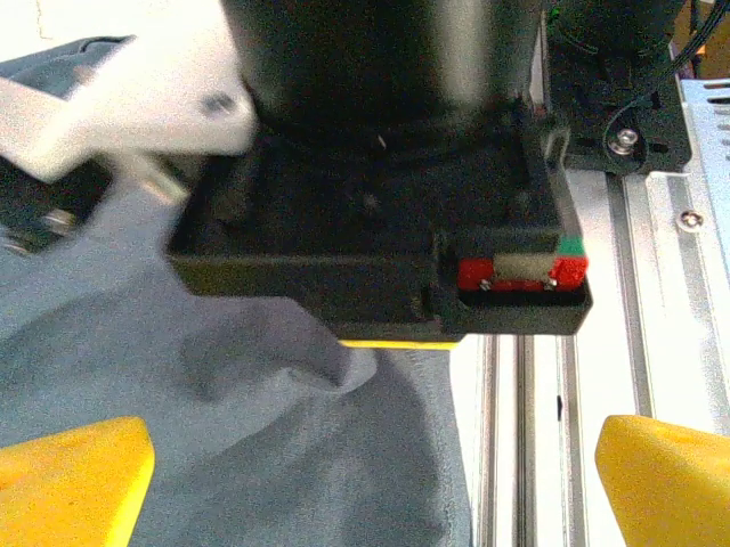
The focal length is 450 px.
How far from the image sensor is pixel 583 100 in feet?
0.80

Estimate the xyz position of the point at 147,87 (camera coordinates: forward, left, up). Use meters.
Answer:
(0.091, 0.044, 0.038)

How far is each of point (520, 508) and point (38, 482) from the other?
6.16 inches

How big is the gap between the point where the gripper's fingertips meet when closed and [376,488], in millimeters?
90

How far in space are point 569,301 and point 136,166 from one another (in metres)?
0.09

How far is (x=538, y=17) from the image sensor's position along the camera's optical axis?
68 millimetres

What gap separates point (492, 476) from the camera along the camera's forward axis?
0.560ft

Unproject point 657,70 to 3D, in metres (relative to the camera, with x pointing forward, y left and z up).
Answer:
(0.250, -0.165, 0.114)

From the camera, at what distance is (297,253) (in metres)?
0.07

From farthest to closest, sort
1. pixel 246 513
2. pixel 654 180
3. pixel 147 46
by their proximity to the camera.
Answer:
pixel 654 180, pixel 246 513, pixel 147 46

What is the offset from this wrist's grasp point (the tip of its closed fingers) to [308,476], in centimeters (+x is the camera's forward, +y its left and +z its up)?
(7.9, 2.4, -4.4)

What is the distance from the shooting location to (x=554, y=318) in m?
0.07

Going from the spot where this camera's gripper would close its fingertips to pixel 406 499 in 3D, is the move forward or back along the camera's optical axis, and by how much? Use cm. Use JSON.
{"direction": "forward", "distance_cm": 7.4}

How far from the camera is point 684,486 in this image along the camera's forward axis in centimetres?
6.9

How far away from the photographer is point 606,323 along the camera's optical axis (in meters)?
0.20

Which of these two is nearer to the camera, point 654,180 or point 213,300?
point 213,300

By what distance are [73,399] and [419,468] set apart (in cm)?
14.7

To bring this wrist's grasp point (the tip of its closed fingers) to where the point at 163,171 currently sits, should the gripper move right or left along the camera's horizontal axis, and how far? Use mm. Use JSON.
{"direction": "left", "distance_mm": 46}

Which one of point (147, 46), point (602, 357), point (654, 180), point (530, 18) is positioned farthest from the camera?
point (654, 180)

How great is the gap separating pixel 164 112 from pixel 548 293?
0.256 ft

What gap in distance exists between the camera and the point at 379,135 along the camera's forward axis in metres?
0.07

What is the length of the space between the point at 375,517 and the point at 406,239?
0.14m

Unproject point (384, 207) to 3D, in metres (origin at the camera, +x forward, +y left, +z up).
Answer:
(0.072, -0.003, 0.010)

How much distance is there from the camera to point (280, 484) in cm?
17.1

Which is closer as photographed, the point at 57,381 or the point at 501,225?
the point at 501,225

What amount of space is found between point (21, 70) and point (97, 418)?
0.22 meters

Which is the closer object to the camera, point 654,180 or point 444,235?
point 444,235
